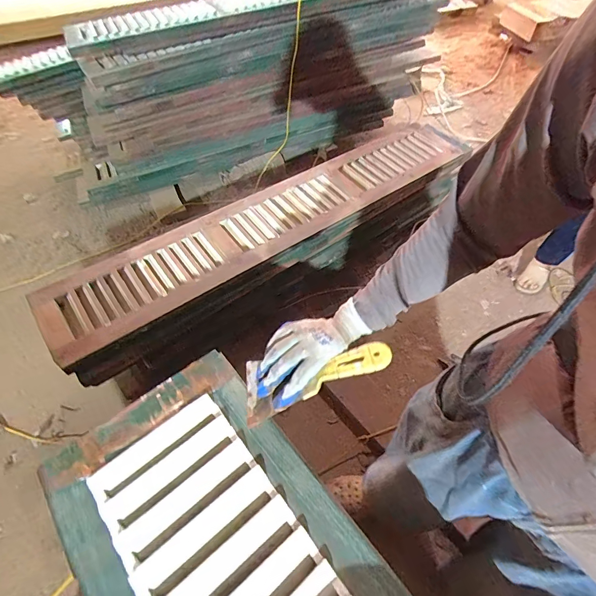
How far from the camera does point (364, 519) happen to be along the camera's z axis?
1.05 meters

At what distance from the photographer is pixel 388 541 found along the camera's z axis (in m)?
1.01

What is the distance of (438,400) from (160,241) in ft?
3.09

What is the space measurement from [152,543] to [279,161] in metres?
1.86

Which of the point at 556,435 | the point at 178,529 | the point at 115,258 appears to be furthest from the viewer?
the point at 115,258

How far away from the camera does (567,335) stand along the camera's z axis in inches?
13.73

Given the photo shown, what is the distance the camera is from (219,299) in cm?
106.7

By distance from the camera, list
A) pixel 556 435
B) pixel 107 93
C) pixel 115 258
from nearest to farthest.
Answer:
pixel 556 435, pixel 115 258, pixel 107 93

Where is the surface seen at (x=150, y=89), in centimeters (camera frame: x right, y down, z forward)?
(-62.3, -87.6, 151.1)

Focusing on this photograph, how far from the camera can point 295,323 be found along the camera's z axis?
50.7 cm

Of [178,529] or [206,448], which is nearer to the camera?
[178,529]

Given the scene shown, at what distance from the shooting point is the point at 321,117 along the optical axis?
2.01 m

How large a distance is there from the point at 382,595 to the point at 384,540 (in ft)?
2.45

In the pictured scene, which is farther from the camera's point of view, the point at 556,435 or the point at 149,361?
the point at 149,361

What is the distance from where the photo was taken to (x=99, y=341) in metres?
0.93

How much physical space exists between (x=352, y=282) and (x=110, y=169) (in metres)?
1.29

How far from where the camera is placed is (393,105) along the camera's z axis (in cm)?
220.6

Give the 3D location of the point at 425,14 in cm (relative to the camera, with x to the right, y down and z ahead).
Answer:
(70.4, -156.6, 198.6)

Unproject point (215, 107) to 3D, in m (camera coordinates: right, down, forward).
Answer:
(-0.399, -0.928, 1.744)

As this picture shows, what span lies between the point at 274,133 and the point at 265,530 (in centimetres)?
193.0

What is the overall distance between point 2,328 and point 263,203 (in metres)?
1.17

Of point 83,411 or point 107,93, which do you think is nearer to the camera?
point 83,411

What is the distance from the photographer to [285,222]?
119.8cm
